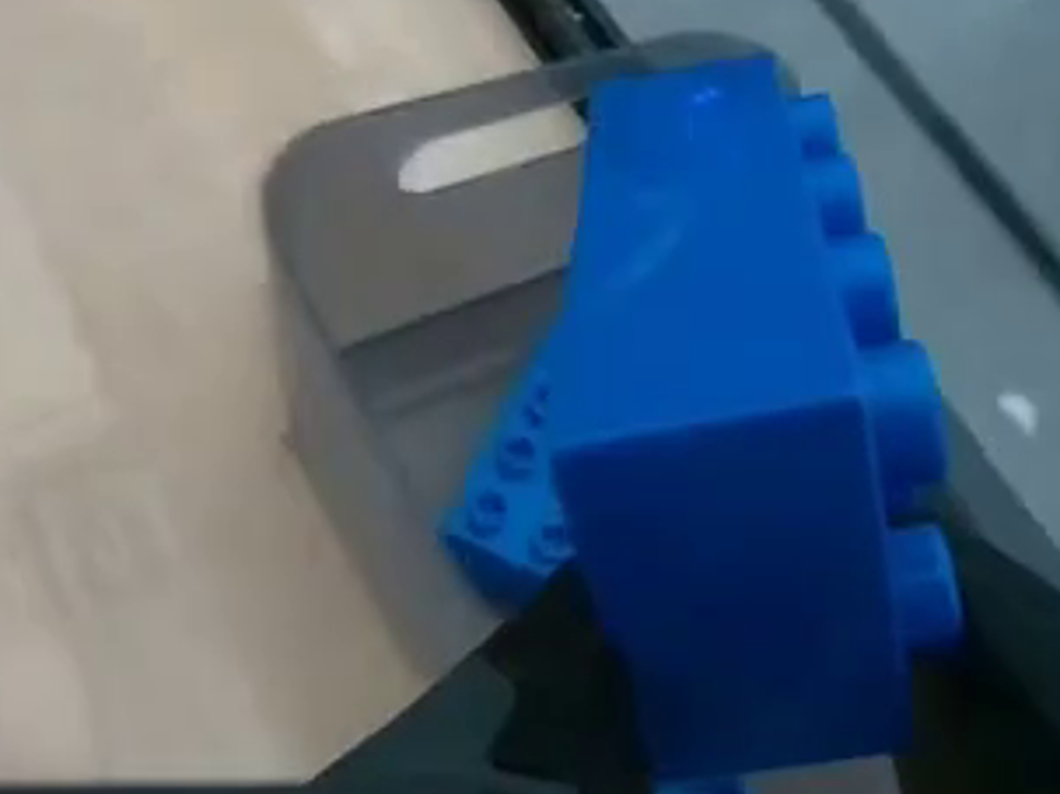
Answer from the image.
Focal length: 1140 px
will need to grip the blue block at 746,410, how wide is it
[inches] Round it.
1 in.
In this picture, how far from the camera is the blue block at 746,410, in inches? Round it.
3 in.
